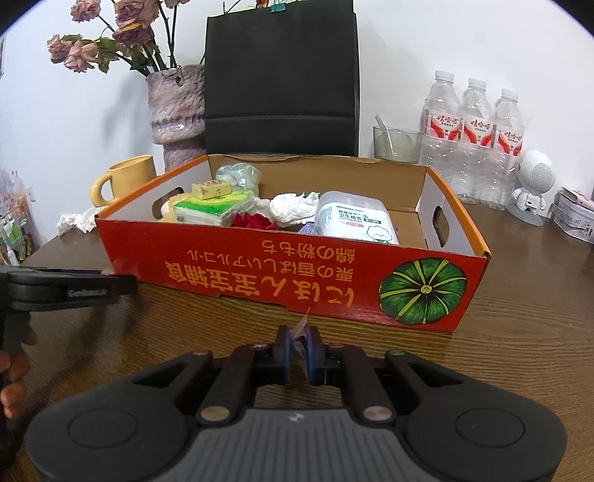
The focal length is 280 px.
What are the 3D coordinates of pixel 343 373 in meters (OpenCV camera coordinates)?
(0.015, 0.034, 0.083)

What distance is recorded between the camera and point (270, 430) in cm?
5.0

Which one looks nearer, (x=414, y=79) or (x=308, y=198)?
(x=308, y=198)

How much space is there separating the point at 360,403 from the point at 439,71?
19.47 inches

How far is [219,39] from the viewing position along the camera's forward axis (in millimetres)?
326

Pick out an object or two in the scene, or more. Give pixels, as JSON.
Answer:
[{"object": "small wrapper", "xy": [301, 328]}]

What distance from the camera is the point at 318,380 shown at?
0.091 metres

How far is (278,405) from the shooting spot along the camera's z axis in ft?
0.483

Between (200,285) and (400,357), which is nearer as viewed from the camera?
(400,357)

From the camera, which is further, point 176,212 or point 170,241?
point 176,212

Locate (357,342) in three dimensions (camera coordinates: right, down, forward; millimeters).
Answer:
(42, 53, 185)

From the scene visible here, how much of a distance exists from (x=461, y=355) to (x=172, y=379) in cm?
18.6

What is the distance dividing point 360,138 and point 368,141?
1.6 centimetres

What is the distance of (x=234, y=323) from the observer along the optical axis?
0.202m

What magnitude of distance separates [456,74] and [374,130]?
0.670ft

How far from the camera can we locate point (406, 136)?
0.380 m

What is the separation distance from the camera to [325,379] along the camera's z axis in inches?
3.59

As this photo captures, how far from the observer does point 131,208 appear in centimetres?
25.8
